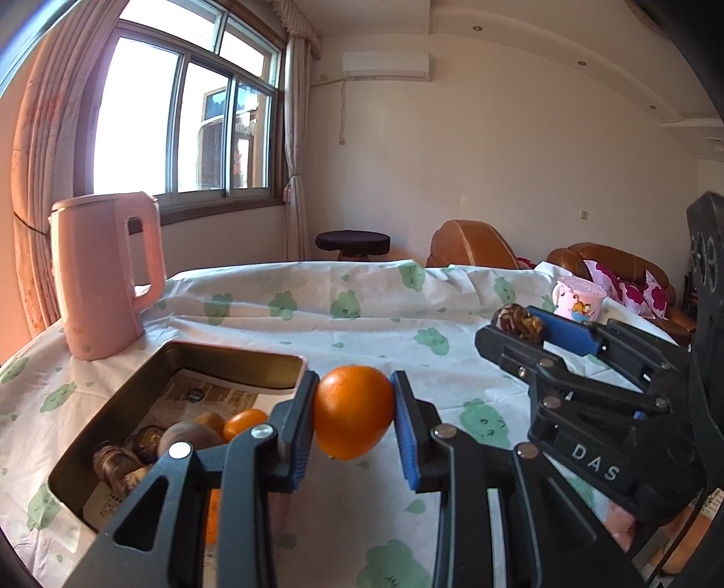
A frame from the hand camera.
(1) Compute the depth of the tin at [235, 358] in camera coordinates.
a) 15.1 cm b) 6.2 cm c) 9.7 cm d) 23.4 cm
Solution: d) 23.4 cm
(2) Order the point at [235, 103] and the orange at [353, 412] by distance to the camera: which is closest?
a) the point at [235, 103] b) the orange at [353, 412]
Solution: b) the orange at [353, 412]
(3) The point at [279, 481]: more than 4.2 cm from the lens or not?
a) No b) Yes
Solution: b) Yes
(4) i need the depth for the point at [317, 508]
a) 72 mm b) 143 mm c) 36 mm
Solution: b) 143 mm
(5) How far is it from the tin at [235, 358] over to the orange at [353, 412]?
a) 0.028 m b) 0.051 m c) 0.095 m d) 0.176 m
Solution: d) 0.176 m
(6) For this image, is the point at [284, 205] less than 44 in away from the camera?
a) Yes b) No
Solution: b) No
